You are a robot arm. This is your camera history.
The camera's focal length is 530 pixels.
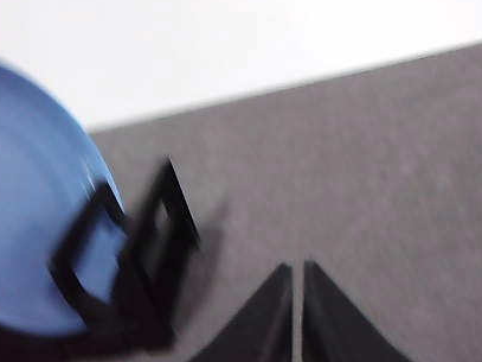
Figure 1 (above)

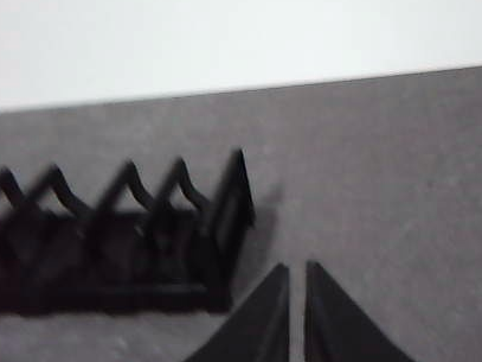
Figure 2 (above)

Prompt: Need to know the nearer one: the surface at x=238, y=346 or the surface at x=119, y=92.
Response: surface at x=238, y=346

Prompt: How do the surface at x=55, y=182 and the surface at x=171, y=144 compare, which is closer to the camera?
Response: surface at x=55, y=182

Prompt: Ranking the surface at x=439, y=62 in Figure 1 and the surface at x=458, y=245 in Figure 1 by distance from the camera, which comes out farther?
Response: surface at x=439, y=62 in Figure 1

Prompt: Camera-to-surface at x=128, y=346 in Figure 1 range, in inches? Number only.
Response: 14.4

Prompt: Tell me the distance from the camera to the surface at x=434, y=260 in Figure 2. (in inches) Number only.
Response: 16.3

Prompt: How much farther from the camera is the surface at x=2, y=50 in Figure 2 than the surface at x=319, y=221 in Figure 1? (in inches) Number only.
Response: 15.0

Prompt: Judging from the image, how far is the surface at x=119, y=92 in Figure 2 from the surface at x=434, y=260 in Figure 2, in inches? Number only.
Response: 22.4

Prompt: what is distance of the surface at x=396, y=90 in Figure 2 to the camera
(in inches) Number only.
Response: 27.3

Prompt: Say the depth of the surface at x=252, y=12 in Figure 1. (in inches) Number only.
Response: 27.3

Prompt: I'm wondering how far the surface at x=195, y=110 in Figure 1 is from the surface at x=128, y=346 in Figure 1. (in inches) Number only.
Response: 16.9

